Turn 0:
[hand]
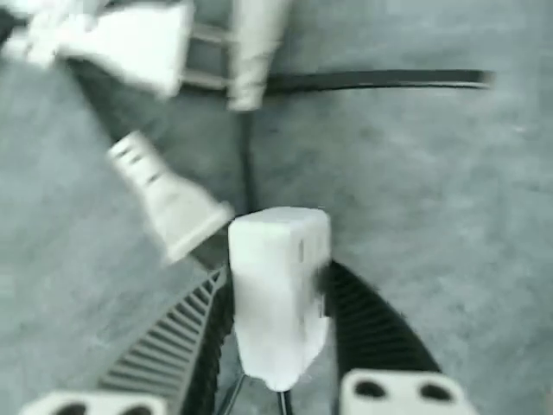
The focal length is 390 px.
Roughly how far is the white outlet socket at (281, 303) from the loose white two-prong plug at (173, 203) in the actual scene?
roughly 48 millimeters

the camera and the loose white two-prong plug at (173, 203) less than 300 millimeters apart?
yes

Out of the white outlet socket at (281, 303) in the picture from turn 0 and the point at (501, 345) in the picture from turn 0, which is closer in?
the white outlet socket at (281, 303) in the picture from turn 0

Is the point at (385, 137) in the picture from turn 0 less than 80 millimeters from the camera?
no

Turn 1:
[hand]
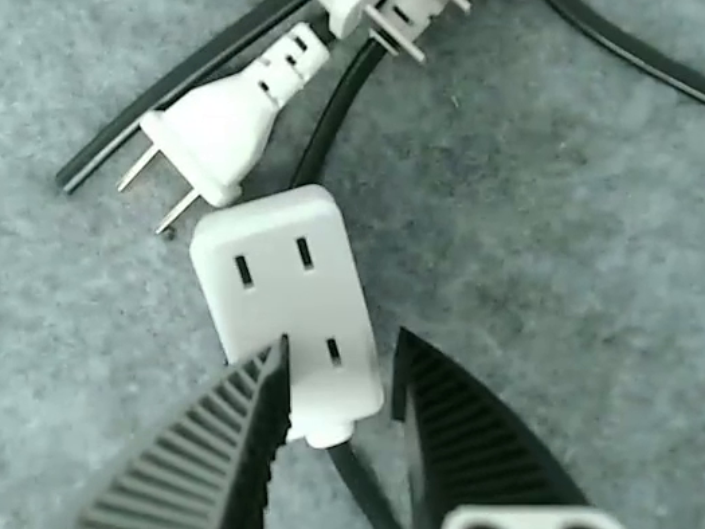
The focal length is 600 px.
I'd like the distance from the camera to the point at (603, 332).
roughly 140 millimeters

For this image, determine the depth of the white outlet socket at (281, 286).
roughly 115 millimeters

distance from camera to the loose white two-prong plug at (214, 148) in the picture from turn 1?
roughly 119 millimeters

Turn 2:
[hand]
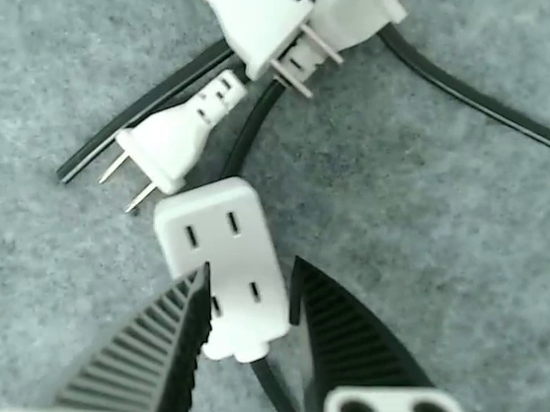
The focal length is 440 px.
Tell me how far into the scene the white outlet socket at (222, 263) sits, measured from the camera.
roughly 119 millimeters

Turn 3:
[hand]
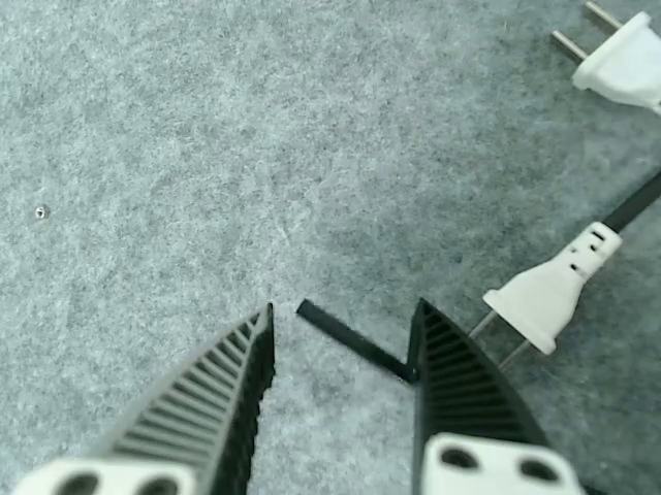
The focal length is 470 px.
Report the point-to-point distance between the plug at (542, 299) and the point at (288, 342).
roughly 79 millimeters

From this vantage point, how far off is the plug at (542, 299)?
roughly 126 millimeters

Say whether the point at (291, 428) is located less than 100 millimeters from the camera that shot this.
no

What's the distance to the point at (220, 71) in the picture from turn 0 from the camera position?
roughly 121 millimeters

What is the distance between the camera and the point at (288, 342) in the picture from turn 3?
roughly 156 millimeters

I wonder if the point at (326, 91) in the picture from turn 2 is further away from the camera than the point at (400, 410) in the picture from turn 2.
yes

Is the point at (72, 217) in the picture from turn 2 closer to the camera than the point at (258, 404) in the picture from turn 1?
no

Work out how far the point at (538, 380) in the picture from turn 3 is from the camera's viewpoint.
roughly 135 millimeters

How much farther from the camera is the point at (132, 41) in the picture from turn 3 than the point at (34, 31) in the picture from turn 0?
65 millimeters

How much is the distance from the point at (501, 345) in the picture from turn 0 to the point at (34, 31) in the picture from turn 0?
roughly 189 millimeters

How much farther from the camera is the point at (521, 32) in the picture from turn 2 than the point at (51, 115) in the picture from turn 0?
23 millimeters

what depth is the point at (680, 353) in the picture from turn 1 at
roughly 142 millimeters

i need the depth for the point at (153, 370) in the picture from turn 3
roughly 168 millimeters

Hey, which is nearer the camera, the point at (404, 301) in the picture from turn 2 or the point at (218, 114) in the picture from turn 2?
the point at (218, 114) in the picture from turn 2

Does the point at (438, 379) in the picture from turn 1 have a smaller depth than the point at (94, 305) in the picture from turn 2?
yes

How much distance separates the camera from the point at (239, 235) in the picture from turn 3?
roughly 163 millimeters

